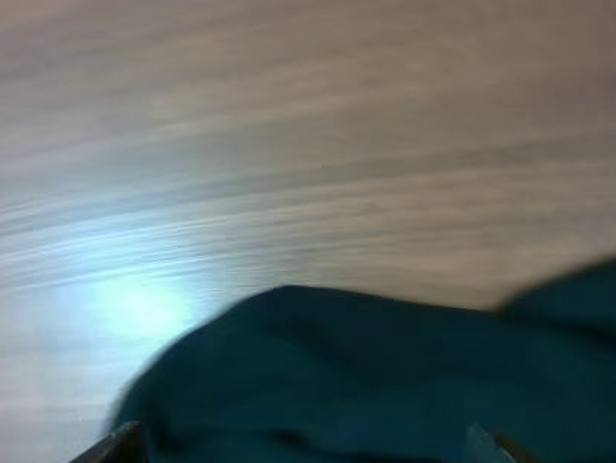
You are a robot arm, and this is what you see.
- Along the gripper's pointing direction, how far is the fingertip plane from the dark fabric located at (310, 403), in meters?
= 0.174
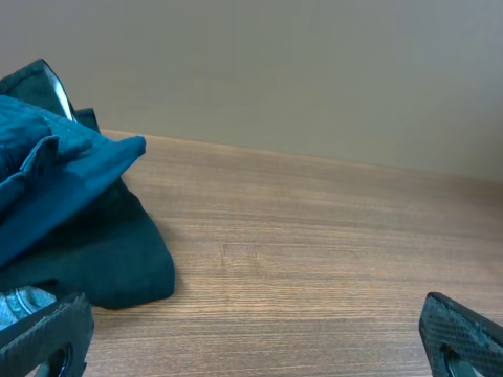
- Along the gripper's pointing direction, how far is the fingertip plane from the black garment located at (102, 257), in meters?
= 0.145
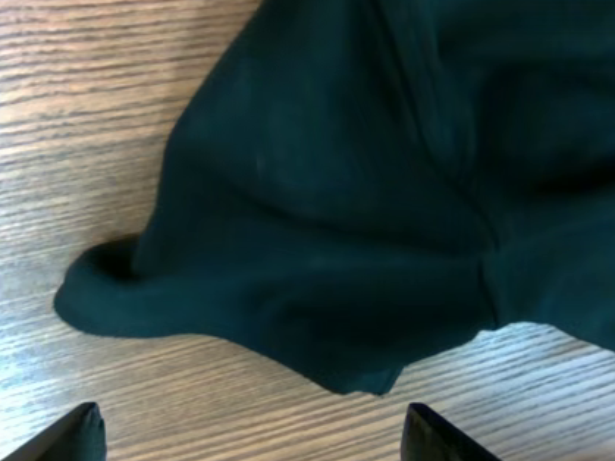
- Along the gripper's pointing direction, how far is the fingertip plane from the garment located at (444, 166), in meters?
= 0.104
